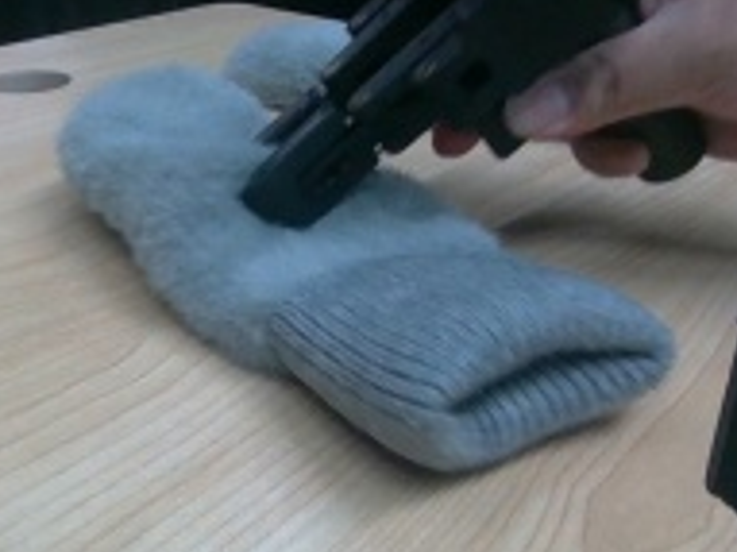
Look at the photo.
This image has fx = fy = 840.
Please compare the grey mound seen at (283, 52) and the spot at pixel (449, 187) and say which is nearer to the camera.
the spot at pixel (449, 187)
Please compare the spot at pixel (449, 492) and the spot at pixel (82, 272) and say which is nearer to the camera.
the spot at pixel (449, 492)
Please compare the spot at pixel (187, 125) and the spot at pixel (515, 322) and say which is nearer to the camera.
the spot at pixel (515, 322)
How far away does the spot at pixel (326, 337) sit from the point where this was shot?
about 20.3 centimetres
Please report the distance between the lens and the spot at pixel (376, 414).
about 19.0 centimetres
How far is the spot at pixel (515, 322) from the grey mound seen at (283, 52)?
about 27.6 centimetres
